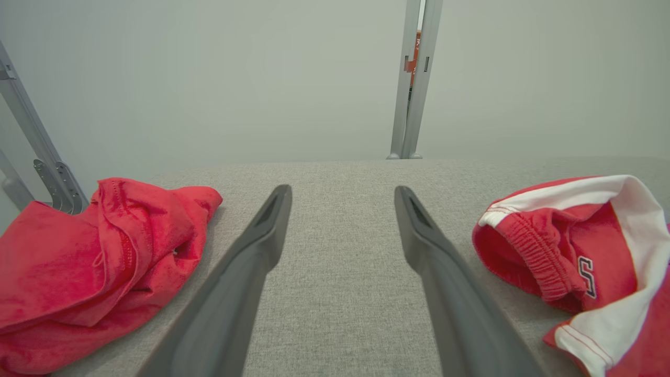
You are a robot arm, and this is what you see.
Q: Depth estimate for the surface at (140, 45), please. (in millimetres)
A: That's 579 mm.
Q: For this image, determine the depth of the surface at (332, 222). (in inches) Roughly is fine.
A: 11 in or so.
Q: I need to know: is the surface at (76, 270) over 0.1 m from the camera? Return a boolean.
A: true
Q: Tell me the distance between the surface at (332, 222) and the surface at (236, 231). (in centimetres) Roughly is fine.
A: Around 10 cm, point to point.
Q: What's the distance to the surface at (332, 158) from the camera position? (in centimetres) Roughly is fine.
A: 74 cm from the camera.
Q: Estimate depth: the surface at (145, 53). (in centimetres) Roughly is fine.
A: 59 cm from the camera.
